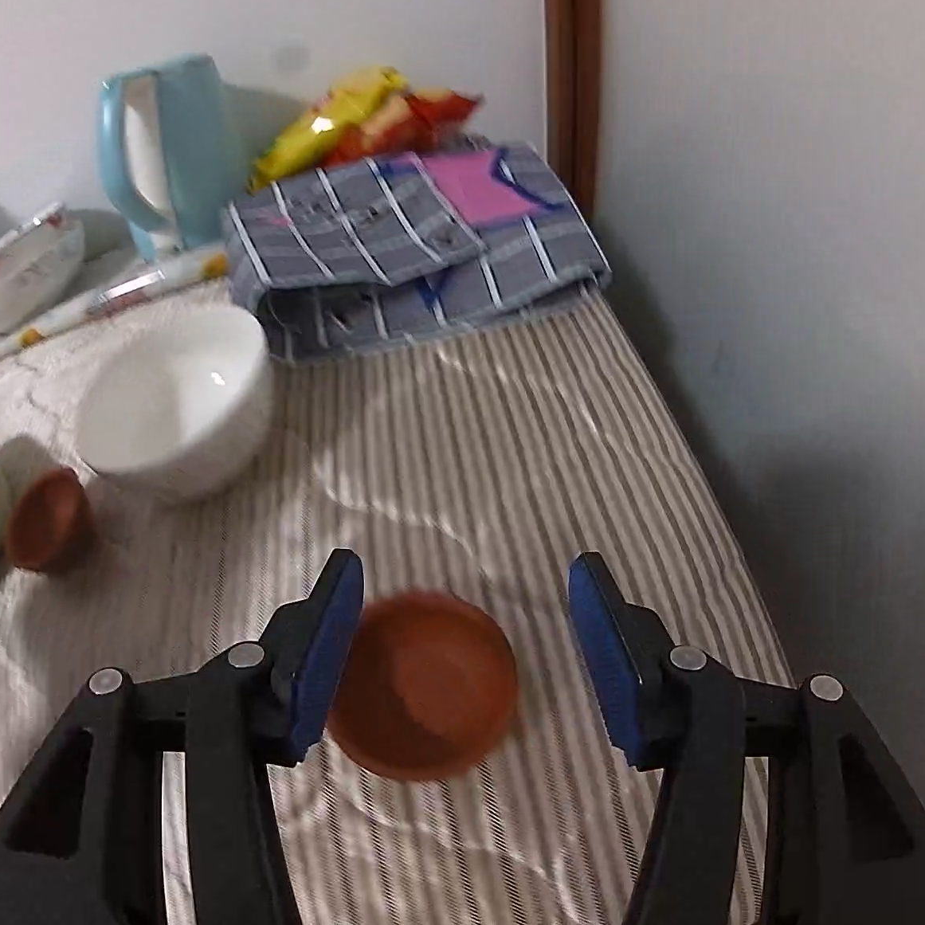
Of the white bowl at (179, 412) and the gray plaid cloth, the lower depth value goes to the white bowl.
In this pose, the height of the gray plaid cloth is 7cm.
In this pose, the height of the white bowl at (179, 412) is 6cm.
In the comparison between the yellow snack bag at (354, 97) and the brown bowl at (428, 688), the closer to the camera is the brown bowl.
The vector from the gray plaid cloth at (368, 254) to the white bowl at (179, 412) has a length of 17cm.
